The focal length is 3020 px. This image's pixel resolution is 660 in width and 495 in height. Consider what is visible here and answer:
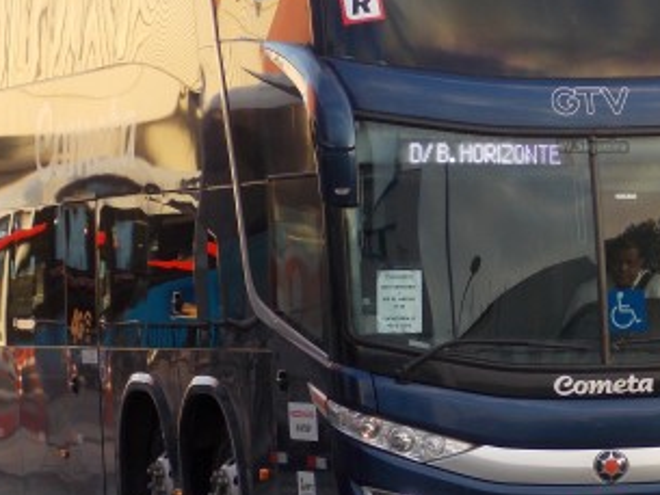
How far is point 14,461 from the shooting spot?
19550 mm

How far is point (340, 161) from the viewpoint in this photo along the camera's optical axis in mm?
13497

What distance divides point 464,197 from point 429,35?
79 centimetres

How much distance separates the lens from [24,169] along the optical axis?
1911 cm

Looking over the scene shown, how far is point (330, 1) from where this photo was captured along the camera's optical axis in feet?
46.3

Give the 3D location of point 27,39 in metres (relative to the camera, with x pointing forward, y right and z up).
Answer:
(19.16, -1.92, 1.32)

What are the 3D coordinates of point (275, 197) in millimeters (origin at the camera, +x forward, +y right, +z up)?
(14767, -264, 243)

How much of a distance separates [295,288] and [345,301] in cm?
61

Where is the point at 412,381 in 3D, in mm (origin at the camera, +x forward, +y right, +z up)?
(13825, 376, -613)

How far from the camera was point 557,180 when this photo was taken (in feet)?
46.2

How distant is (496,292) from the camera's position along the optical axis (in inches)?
548

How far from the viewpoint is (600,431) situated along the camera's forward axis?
45.4 feet

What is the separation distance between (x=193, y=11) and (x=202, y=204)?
1.06 metres

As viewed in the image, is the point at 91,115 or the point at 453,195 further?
the point at 91,115

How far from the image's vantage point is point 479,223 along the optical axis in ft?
45.8

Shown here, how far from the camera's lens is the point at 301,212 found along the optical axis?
47.3 ft

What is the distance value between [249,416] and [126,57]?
114 inches

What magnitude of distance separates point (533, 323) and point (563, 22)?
1469 millimetres

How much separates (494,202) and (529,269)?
1.15 feet

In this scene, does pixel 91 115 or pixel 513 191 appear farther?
pixel 91 115

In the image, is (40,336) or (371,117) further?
(40,336)
